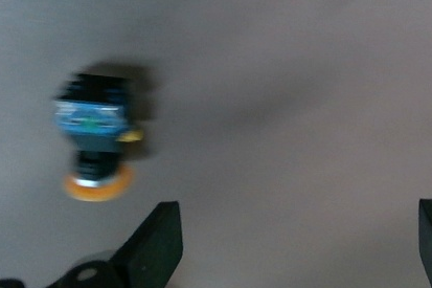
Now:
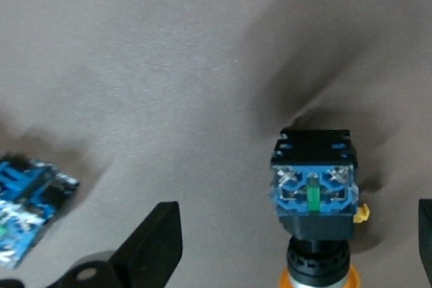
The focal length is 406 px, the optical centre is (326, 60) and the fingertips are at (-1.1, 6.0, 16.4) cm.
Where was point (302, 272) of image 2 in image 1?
[82, 171]
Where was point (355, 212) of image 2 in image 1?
[121, 135]
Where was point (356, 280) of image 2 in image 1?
[129, 177]
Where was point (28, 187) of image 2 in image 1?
out of view
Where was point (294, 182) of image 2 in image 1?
[76, 113]
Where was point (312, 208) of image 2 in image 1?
[89, 131]
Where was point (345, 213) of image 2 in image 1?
[113, 135]
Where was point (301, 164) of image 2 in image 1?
[79, 102]
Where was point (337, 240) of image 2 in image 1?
[108, 152]
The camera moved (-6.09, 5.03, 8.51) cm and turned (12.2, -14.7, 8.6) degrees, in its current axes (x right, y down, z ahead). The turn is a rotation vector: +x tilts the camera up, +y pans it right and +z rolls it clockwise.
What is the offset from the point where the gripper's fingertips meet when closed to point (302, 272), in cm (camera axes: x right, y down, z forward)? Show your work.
Same point in image 1: (82, 171)
Lens distortion: small
Corrected for the turn = (82, 171) rotated by (-12.2, 14.7, -8.6) degrees = (217, 281)
Parallax in x = 217 - 302 = -85 px
Pixels from centre = 217 - 326 = -109 px
Depth = (focal length * move right - pixels from centre * move ahead) / parallax = (406 * (-6.09) - (-109) * 8.51) / (-85) = (-2472.54 - (-927.59)) / (-85) = -1544.95 / (-85) = 18.2 cm
Right of the camera = (x - centre x) * depth / focal length = (302 - 326) * 18.2 / 406 = -1.1 cm
Down from the camera = (y - centre y) * depth / focal length = (272 - 60) * 18.2 / 406 = 9.5 cm
From the fingertips = (right, down, depth) - fingertips = (-1.1, 9.5, 18.2) - (-1.1, 6.0, 16.4) = (0.0, 3.5, 1.8) cm
Between the fingers? no
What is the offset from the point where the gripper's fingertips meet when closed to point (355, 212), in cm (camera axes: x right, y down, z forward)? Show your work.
Same point in image 1: (121, 135)
Lens distortion: small
Corrected for the turn = (121, 135) rotated by (-12.2, 14.7, -8.6) degrees = (249, 241)
Parallax in x = 249 - 355 = -106 px
Pixels from centre = 249 - 326 = -77 px
Depth = (focal length * move right - pixels from centre * move ahead) / parallax = (406 * (-6.09) - (-77) * 8.51) / (-106) = (-2472.54 - (-655.27)) / (-106) = -1817.27 / (-106) = 17.1 cm
Right of the camera = (x - centre x) * depth / focal length = (355 - 326) * 17.1 / 406 = 1.2 cm
Down from the camera = (y - centre y) * depth / focal length = (212 - 60) * 17.1 / 406 = 6.4 cm
From the fingertips = (right, down, depth) - fingertips = (1.2, 6.4, 17.1) - (-1.1, 6.0, 16.4) = (2.3, 0.4, 0.7) cm
Between the fingers? maybe
